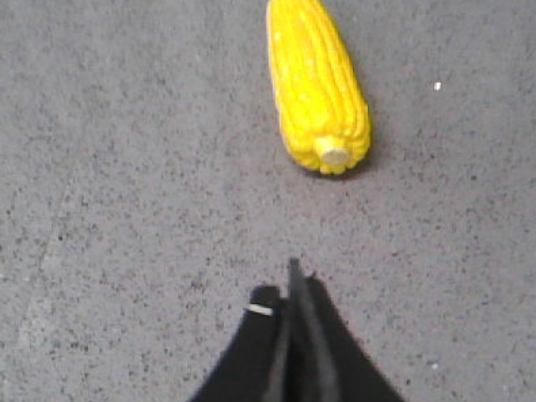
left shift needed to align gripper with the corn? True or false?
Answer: false
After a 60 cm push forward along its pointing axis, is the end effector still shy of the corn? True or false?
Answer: false
